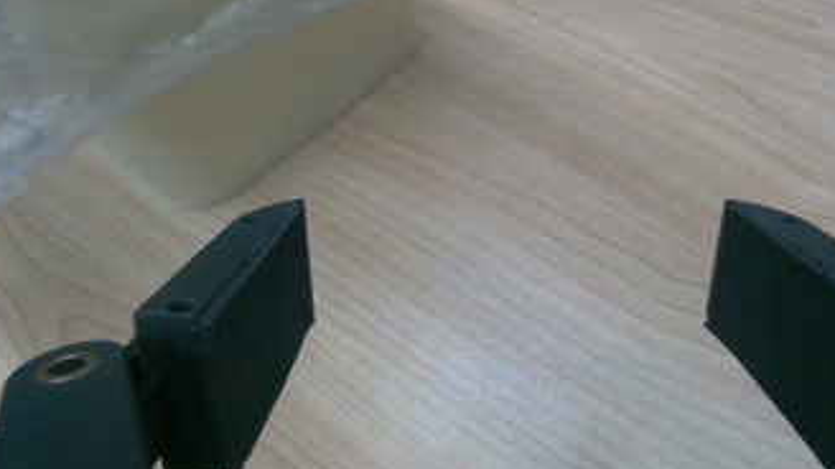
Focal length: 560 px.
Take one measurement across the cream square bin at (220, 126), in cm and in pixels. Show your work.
True size ≈ 12.8 cm
Opposite edges: (131, 182), (419, 13)
Size in pixels = √((419 - 131)² + (182 - 13)²) = 334 px
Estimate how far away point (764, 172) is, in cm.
20.5
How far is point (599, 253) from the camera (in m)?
0.188
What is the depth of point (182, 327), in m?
0.064
